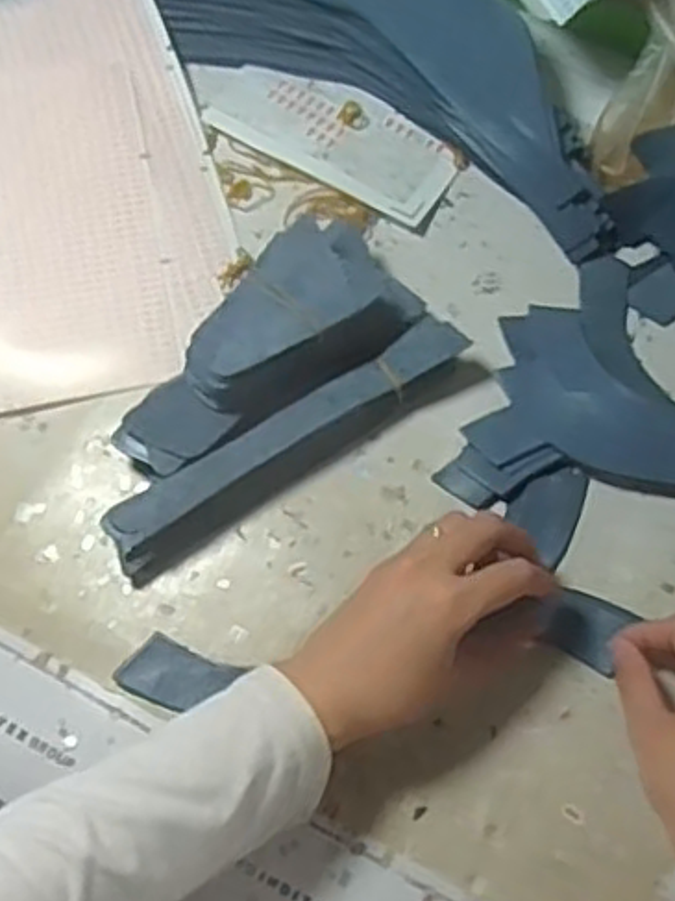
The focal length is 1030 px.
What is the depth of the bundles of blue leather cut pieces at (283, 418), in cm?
52.4
